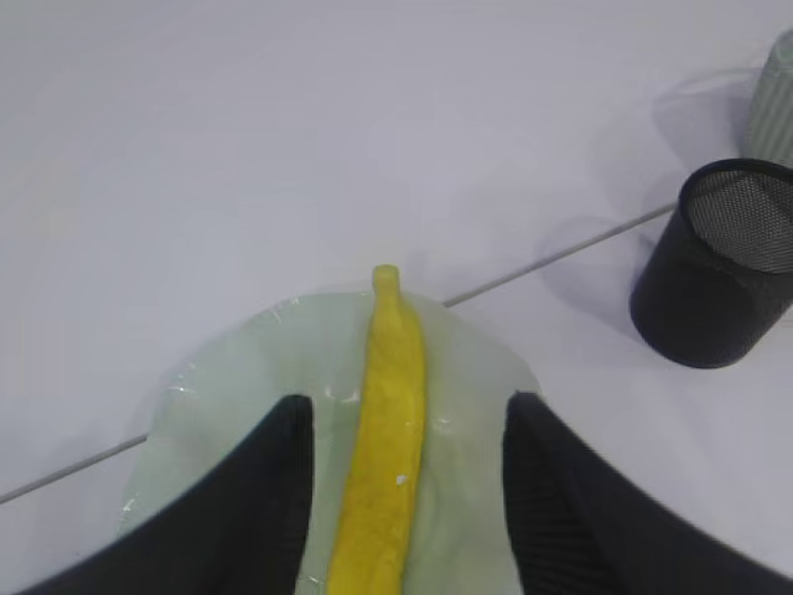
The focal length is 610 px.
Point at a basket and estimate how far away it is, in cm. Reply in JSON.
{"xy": [775, 101], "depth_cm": 41.0}
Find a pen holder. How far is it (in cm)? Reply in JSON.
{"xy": [725, 265], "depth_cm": 30.8}
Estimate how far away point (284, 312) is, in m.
0.348
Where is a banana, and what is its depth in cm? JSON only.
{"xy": [390, 434], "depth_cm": 32.0}
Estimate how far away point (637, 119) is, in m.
0.516
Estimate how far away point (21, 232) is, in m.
0.465
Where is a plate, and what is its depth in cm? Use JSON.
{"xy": [237, 423], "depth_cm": 35.0}
